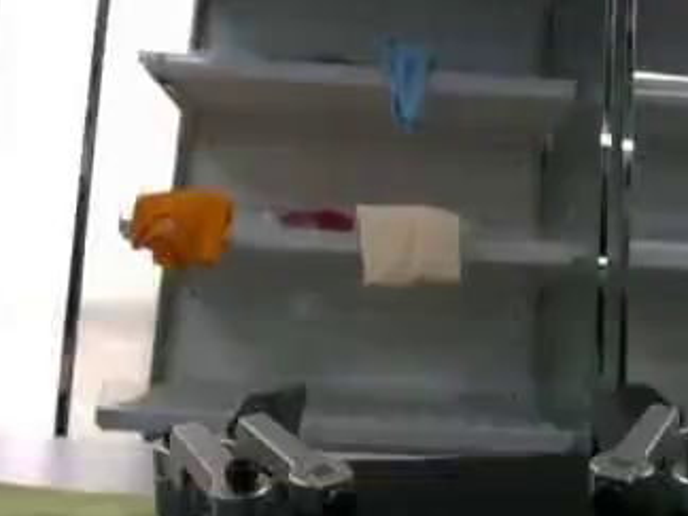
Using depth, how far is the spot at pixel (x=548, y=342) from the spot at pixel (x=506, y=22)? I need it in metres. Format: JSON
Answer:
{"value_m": 0.82}
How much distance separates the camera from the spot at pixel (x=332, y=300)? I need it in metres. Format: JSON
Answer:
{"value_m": 1.72}
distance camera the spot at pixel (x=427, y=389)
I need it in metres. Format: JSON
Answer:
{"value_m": 1.68}
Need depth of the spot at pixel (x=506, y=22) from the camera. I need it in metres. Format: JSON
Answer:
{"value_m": 1.77}
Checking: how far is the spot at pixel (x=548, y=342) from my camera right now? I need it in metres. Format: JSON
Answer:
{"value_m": 1.61}
